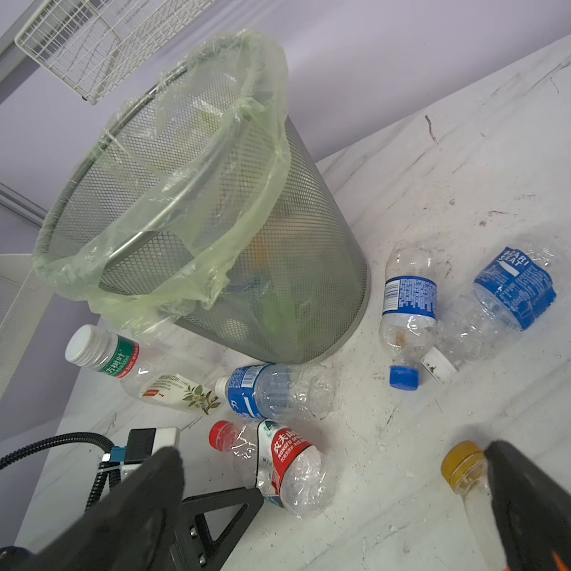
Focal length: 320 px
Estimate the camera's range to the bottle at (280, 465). 12.8 inches
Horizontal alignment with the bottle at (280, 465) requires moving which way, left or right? left
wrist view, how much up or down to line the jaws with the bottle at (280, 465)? down 8.6 inches
